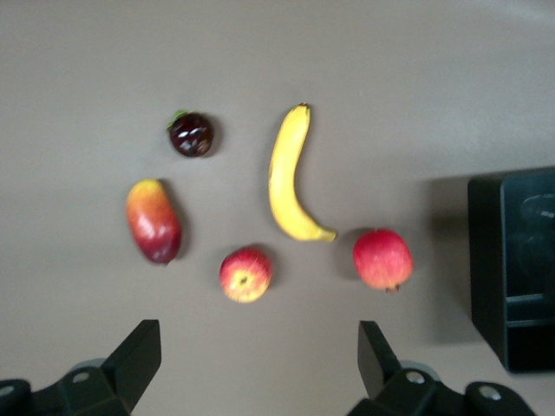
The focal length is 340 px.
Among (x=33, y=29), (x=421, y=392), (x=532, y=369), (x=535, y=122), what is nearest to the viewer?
(x=421, y=392)

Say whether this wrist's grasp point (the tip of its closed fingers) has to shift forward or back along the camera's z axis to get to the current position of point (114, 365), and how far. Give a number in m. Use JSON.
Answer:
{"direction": "back", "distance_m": 0.049}

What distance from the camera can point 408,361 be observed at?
1.663 feet

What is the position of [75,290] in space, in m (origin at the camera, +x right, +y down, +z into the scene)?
(-0.330, 0.127, 0.536)

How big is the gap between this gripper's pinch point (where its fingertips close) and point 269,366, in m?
0.409

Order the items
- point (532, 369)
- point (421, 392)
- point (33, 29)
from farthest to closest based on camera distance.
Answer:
point (33, 29) → point (532, 369) → point (421, 392)

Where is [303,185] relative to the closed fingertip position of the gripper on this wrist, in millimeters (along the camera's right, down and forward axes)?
(44, -101, 319)

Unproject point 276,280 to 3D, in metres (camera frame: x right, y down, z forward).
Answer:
(-0.006, 0.104, 0.509)

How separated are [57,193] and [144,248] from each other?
0.181m

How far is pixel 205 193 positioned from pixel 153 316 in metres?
0.217

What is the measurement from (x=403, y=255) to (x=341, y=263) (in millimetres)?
101

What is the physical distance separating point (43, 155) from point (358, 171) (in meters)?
0.470

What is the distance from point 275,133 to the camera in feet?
1.560

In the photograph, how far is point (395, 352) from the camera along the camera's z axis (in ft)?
1.679

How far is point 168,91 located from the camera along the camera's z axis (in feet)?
1.564

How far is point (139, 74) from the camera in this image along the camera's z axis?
0.476m

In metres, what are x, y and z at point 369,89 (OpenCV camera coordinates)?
(0.122, -0.167, 0.457)

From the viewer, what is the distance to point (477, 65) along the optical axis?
0.443 m

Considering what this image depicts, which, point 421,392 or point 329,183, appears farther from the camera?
point 329,183

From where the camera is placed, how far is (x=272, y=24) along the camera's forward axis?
0.454 metres

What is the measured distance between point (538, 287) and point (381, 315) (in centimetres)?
22.8

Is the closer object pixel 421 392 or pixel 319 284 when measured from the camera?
pixel 421 392

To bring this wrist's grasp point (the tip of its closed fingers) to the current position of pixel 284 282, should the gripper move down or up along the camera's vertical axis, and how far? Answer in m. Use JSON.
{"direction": "down", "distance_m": 0.045}

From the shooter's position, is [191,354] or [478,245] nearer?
[478,245]

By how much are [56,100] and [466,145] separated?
23.22 inches

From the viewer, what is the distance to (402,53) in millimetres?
448

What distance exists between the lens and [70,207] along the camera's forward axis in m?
0.514
